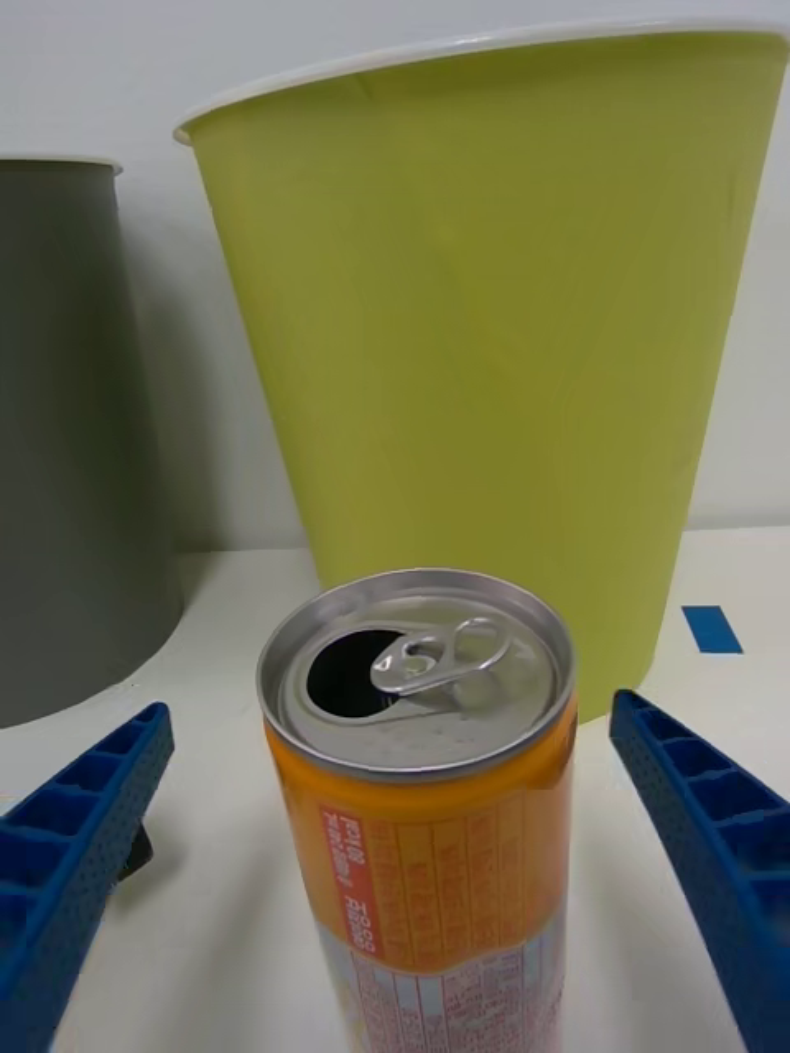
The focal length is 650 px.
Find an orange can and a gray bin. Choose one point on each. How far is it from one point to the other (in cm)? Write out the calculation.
Orange can: pixel (422, 788), depth: about 8.5 cm
Gray bin: pixel (66, 430), depth: about 27.5 cm
Difference in the image plane: about 16.3 cm
Depth difference = 27.5 - 8.5 = 19.0 cm
Total distance = sqrt(difference in the image plane^2 + depth difference^2) = sqrt(16.3^2 + 19.0^2) = 25.0 cm
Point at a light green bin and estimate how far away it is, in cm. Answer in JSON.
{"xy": [494, 329], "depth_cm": 17.9}
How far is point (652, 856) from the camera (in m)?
0.210
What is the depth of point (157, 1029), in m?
0.179
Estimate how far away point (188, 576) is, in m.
0.415
